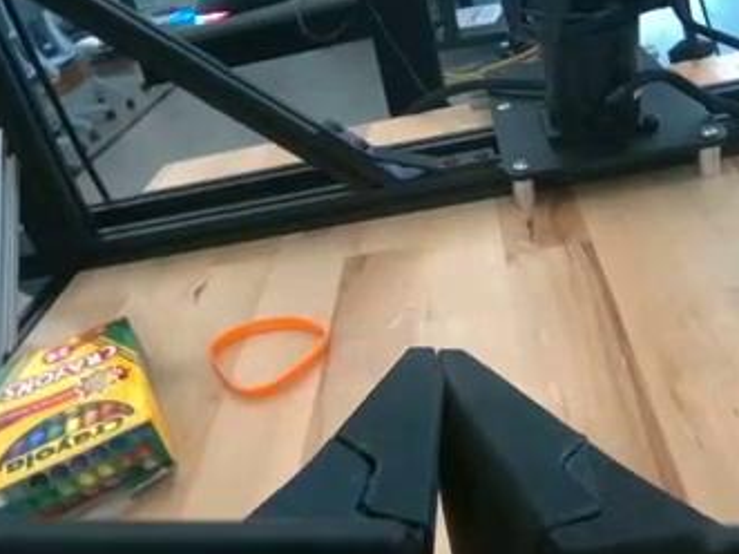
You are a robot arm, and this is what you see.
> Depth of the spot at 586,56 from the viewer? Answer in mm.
It's about 403 millimetres away.
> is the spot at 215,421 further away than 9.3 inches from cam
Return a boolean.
true
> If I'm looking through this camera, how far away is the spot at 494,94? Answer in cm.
Close to 52.6 centimetres.
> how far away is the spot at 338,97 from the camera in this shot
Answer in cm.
That's 93.9 centimetres.
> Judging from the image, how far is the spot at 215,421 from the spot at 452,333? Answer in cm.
approx 11.5 centimetres
